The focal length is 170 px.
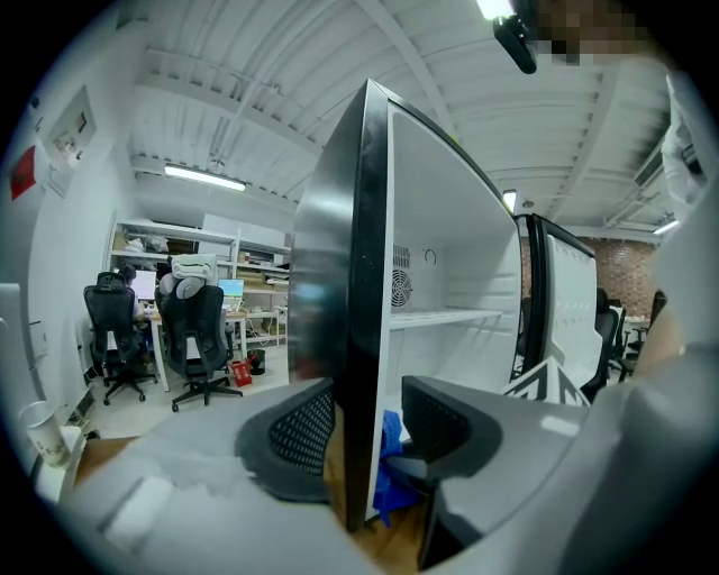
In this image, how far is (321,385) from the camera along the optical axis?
0.086m

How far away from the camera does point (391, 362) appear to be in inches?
14.79

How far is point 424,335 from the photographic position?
430mm

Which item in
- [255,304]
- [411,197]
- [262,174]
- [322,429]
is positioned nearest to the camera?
[322,429]

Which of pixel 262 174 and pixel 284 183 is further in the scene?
pixel 284 183

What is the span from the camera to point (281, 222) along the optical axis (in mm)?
3404

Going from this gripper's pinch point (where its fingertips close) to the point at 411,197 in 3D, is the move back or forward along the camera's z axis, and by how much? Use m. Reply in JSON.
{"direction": "forward", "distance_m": 0.131}

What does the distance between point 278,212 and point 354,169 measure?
3.982 metres

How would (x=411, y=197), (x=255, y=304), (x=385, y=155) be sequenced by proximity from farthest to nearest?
(x=255, y=304)
(x=411, y=197)
(x=385, y=155)

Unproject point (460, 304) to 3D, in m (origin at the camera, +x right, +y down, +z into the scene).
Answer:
(0.245, 0.034, 0.409)

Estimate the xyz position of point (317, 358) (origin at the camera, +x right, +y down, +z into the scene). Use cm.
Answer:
(-3.5, 4.9, 11.6)

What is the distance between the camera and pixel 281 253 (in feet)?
10.382

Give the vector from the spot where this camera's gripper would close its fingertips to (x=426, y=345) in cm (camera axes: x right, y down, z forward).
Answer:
(15.6, 9.1, 32.4)

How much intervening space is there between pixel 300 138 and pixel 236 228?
248.1 cm

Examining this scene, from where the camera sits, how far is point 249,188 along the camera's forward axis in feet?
8.186

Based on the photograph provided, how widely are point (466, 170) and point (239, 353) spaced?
8.493ft

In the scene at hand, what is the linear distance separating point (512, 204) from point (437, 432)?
312.7 centimetres

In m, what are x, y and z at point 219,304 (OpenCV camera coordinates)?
(-1.081, 0.096, 1.029)

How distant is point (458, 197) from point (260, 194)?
3.677 metres

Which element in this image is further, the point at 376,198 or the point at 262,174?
the point at 262,174

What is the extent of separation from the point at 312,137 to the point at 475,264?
243.4cm

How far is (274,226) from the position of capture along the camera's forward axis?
11.094 ft

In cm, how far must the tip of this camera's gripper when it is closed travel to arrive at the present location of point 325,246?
9.3

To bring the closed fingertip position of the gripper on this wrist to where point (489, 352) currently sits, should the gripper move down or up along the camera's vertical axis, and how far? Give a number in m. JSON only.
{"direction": "down", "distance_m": 0.088}

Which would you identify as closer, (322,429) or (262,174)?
(322,429)

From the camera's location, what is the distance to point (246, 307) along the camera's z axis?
110.12 inches

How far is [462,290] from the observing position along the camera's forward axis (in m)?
0.406
